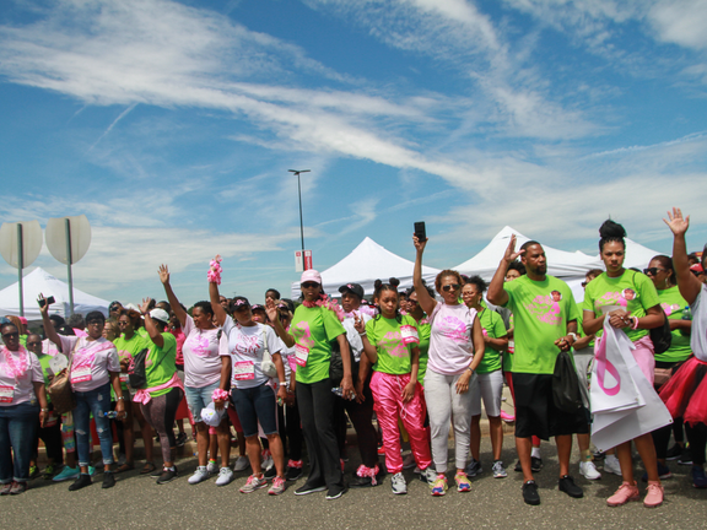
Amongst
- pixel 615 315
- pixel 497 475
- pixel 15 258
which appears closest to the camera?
pixel 615 315

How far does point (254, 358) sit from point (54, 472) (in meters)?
2.97

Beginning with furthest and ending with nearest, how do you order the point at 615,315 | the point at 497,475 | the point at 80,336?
the point at 80,336 → the point at 497,475 → the point at 615,315

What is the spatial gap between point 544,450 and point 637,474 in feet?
3.21

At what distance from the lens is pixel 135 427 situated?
7214mm

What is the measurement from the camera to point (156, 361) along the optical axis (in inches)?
224

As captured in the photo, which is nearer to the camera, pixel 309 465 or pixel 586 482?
pixel 586 482

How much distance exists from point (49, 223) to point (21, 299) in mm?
1268

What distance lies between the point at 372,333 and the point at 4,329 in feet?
13.2

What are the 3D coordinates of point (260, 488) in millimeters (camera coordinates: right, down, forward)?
(-890, 2151, 4987)

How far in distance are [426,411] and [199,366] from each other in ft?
7.89

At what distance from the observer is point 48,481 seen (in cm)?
571

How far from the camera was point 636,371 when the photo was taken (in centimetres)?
389

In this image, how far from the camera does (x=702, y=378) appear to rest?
388 cm

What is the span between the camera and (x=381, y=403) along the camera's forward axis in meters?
4.78

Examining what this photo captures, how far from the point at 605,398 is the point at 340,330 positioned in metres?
2.26

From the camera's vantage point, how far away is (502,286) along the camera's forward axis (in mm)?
4296

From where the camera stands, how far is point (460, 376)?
4574mm

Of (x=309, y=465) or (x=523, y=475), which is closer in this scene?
(x=523, y=475)

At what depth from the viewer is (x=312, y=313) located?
4961 mm

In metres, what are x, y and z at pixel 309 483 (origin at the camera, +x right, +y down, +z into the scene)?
(-0.40, 2.02, 4.81)

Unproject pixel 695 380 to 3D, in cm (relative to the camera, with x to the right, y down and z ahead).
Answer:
(254, 87, 395)

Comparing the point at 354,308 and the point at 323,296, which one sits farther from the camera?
the point at 354,308
